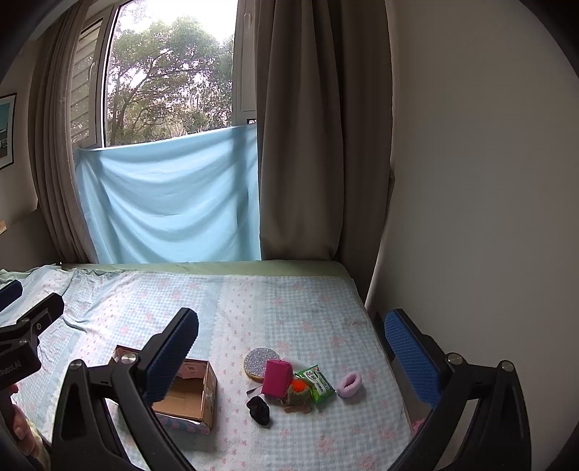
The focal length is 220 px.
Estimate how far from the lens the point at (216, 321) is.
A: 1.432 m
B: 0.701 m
B
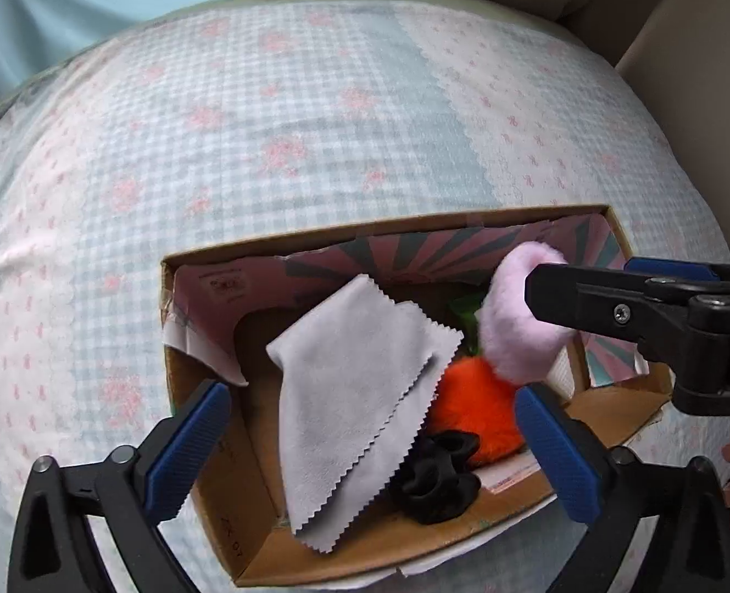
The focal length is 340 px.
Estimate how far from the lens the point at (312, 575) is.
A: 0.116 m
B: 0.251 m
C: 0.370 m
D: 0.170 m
A
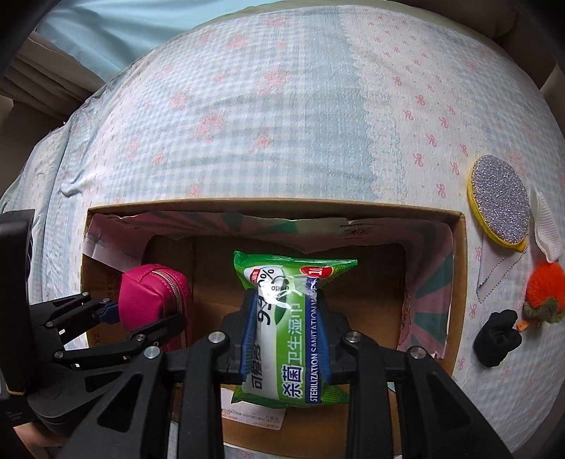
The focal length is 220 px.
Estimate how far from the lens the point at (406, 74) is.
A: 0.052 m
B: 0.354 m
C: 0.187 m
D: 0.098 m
C
